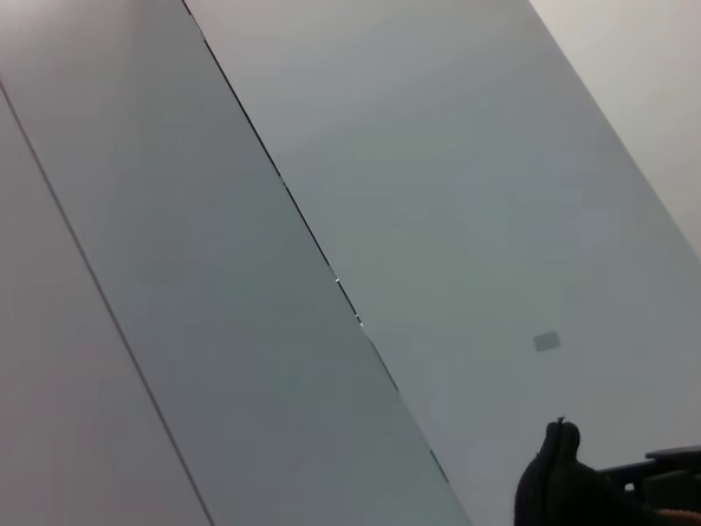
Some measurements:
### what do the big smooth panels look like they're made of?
they look like painted metal or a smooth laminate, though it's hard to be certain.

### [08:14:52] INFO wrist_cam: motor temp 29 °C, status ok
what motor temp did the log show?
29 °C

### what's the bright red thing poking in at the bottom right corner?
the thing poking in at the bottom right is mostly black, not bright red.

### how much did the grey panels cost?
can't tell from the photo

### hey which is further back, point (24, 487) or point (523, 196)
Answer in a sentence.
Point (523, 196) is further.

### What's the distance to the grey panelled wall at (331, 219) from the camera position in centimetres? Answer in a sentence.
It's about 97.6 centimetres away.

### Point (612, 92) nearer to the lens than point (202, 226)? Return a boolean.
false

